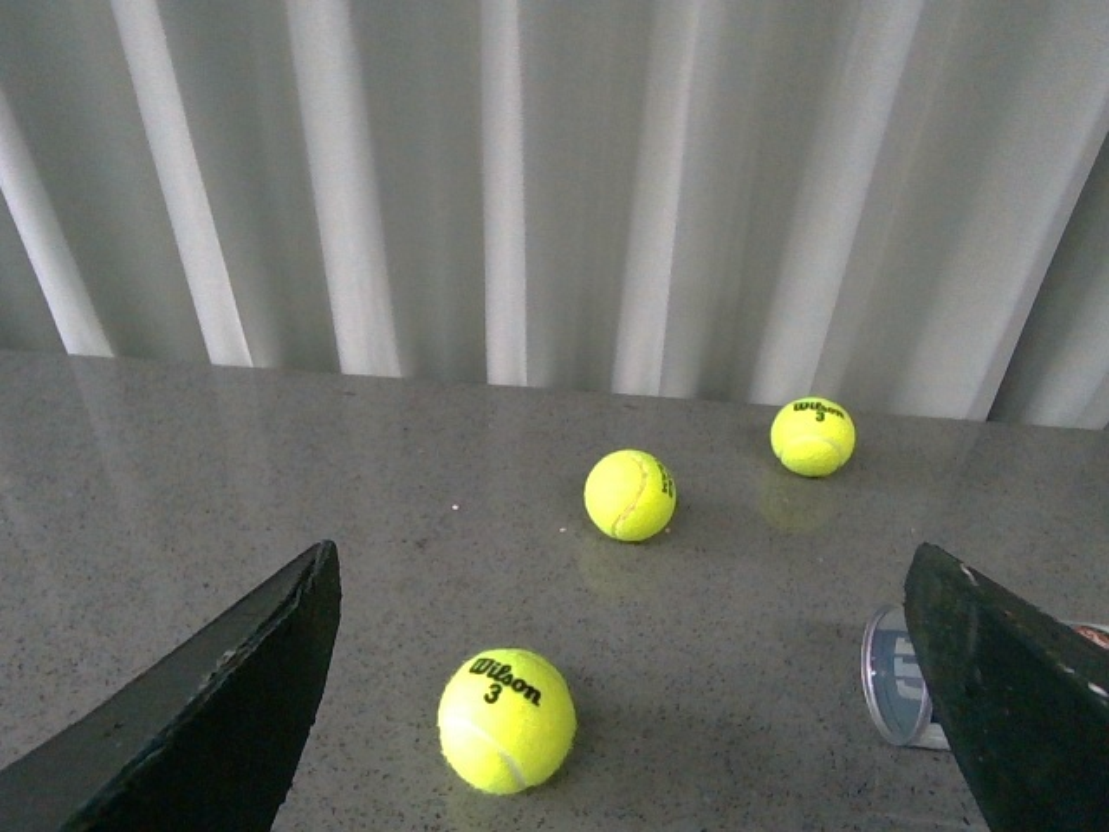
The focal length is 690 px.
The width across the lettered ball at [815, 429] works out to 68 mm.
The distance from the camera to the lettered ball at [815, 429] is 571 mm.
